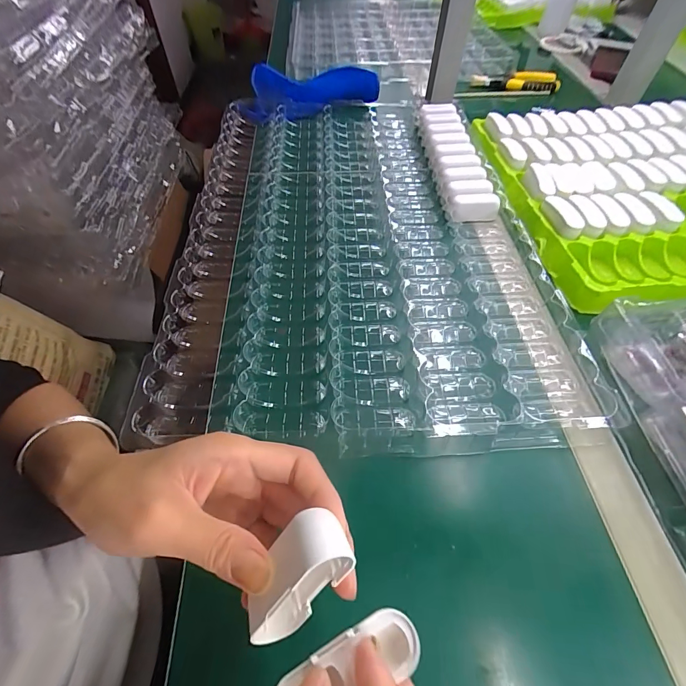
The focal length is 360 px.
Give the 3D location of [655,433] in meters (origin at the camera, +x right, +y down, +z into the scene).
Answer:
(0.258, 0.075, 0.296)

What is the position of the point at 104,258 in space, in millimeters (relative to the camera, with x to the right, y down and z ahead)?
(-553, -195, 829)

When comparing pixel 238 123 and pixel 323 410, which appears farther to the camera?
pixel 238 123

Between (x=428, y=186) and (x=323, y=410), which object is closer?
(x=323, y=410)

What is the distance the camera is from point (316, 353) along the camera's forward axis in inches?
13.51

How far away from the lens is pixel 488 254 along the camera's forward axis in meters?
0.420

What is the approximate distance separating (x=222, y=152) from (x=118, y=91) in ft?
1.678

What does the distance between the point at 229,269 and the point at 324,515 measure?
1.036 ft

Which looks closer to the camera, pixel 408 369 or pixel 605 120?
pixel 408 369

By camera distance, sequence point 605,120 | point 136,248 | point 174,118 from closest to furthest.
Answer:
point 605,120 < point 136,248 < point 174,118

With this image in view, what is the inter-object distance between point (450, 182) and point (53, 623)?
57.2 cm

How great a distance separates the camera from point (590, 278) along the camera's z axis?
37.7cm

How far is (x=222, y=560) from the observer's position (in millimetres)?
160

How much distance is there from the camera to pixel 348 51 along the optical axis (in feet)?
2.630

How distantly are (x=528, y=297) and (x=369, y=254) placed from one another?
18.2 centimetres

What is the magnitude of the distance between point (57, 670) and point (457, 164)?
63.3 centimetres

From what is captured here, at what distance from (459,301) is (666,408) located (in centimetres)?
19.2

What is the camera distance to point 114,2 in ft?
2.608

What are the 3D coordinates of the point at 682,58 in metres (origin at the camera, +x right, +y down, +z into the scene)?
(0.695, -0.581, 0.731)

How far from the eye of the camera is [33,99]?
0.586 m

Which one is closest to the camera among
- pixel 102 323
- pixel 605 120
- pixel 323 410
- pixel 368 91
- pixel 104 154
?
pixel 323 410

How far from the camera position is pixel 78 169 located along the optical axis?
0.647 metres

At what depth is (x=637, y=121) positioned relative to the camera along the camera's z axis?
0.541 m
